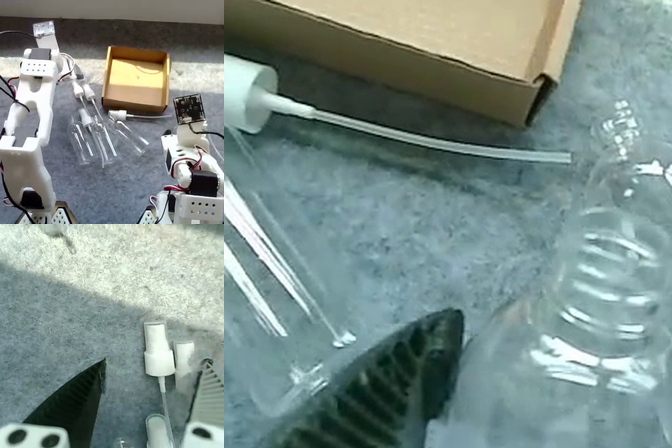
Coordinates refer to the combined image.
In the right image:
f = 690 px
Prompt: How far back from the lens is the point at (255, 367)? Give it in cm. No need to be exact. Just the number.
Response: 23

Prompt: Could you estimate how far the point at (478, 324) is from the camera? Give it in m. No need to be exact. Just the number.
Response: 0.23

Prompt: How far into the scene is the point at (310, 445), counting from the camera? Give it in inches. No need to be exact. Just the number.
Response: 4

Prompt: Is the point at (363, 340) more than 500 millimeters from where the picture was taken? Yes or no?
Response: no

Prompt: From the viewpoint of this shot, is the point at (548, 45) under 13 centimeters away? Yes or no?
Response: no

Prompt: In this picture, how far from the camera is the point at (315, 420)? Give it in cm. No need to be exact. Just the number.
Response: 10

